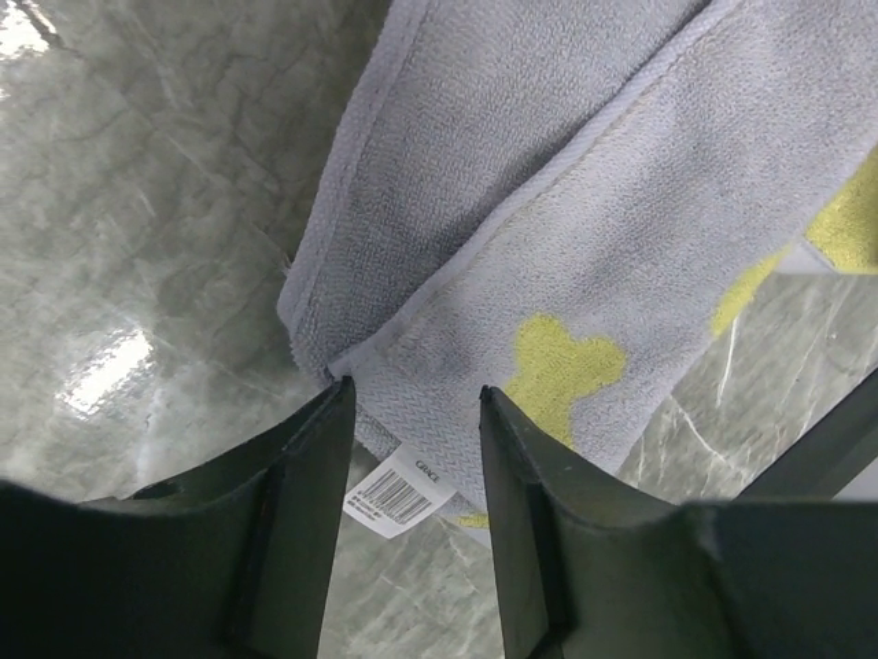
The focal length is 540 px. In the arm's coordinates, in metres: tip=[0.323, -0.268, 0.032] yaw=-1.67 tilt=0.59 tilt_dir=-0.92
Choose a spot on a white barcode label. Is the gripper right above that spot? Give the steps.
White barcode label: at (398, 493)
Where the gripper would land: (395, 370)
Error right in the image ≈ 0.000 m
Error up in the image ≈ -0.050 m
Image right, in the arm's axes = (cos(yaw), sin(yaw)) = (cos(-1.67), sin(-1.67)) = (-0.099, -0.995)
Image up, in the arm's axes = (-sin(yaw), cos(yaw)) = (0.995, -0.099)
Move = error right × image right + error up × image up = 0.000 × (-0.099, -0.995) + (-0.050) × (0.995, -0.099) = (-0.050, 0.005) m
Goal = tip + move = (0.323, -0.268) + (-0.050, 0.005) = (0.273, -0.263) m
Length of the move = √((-0.050)² + 0.005²) = 0.050 m
Lined up (within 0.02 m)? 0.050 ≥ 0.02, so no
